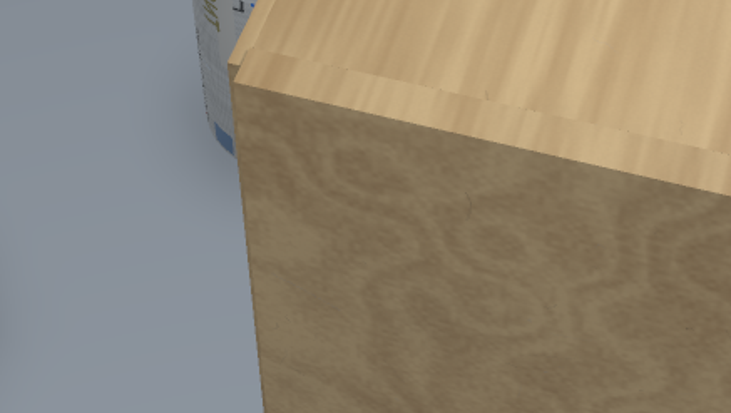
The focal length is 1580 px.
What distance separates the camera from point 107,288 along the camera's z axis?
0.708 meters

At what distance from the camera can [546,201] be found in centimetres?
35.1

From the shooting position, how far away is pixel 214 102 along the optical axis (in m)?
0.726

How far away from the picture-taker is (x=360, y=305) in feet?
1.334

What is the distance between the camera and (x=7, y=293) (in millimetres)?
706

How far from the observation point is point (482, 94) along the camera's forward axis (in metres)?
0.349

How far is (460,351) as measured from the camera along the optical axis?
40.9 centimetres
